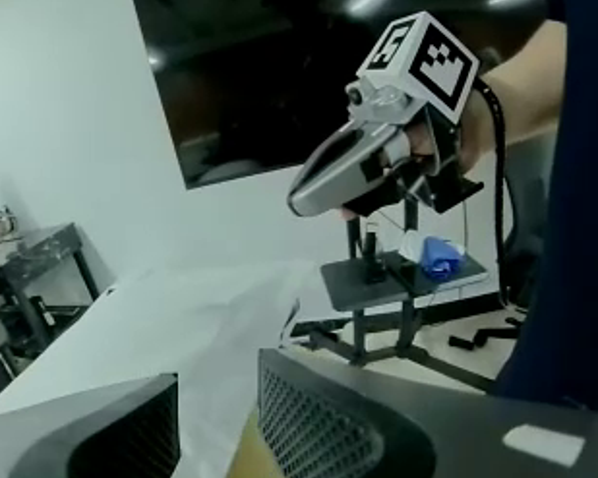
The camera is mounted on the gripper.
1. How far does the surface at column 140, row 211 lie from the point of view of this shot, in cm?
124.2 cm from the camera.
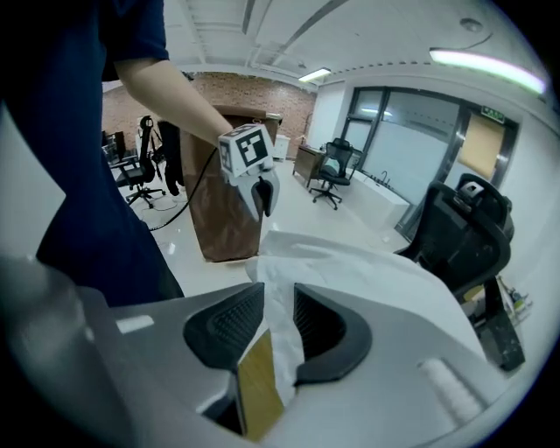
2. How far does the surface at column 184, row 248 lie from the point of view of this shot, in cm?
108.1 cm from the camera.
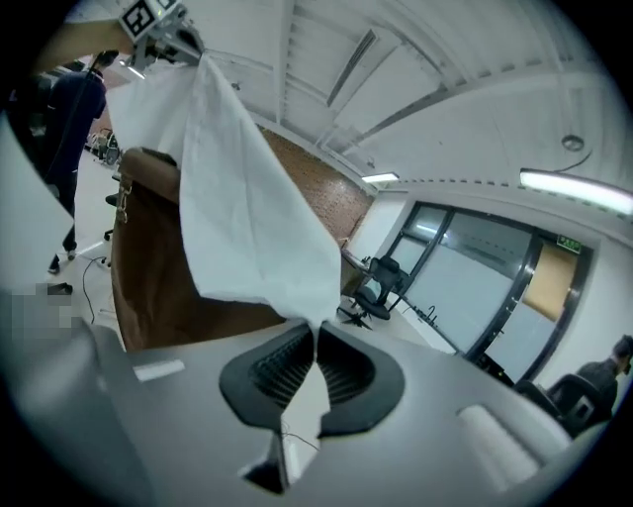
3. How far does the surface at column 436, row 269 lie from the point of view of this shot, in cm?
227.0 cm from the camera.
